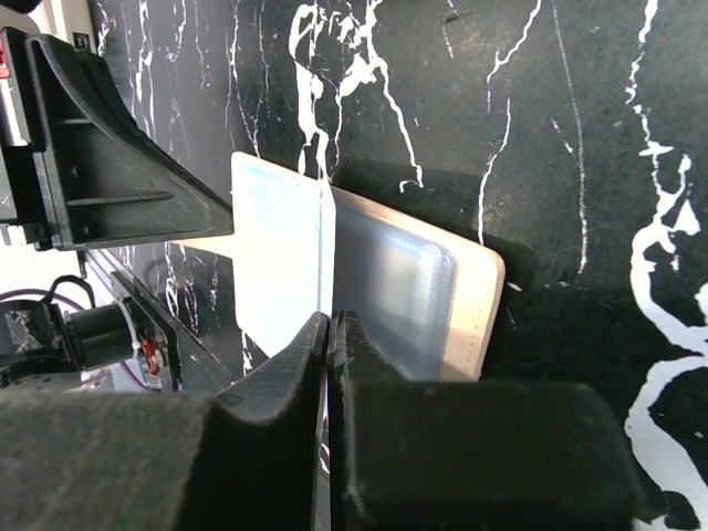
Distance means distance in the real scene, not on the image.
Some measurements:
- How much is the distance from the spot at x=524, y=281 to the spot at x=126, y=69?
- 35.6 cm
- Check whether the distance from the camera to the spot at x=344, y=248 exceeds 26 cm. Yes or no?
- no
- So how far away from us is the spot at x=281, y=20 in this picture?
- 17.7 cm
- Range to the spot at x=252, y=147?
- 21.6 cm
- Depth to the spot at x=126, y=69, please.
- 34.1 cm
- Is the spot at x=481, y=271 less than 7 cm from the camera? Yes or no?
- no
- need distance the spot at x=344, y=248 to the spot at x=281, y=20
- 9.8 cm
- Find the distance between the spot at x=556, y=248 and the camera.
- 11.1 cm
